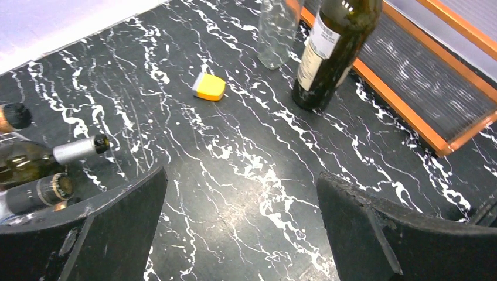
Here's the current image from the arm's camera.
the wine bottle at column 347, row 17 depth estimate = 29.3 cm.
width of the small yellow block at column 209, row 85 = 5.5 cm.
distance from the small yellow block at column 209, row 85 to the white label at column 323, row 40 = 21.3 cm.
